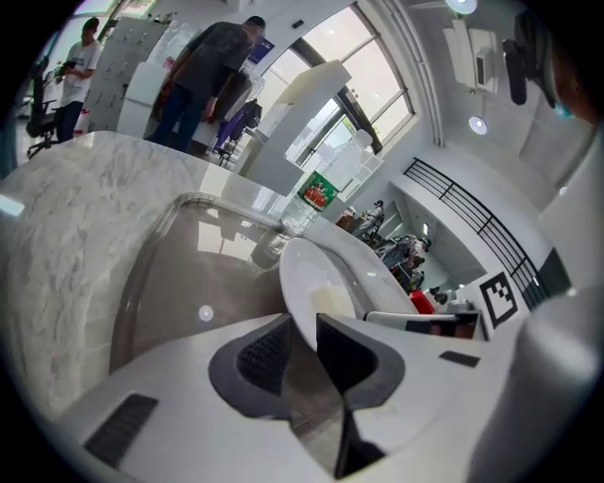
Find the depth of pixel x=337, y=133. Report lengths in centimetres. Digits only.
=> 284.1
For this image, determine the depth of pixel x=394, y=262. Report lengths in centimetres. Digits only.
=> 228.8
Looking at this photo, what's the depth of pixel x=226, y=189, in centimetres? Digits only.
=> 23.2
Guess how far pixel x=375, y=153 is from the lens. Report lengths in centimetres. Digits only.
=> 346.7
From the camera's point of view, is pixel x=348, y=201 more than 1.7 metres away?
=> yes
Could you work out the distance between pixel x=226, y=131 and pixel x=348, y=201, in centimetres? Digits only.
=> 251.9
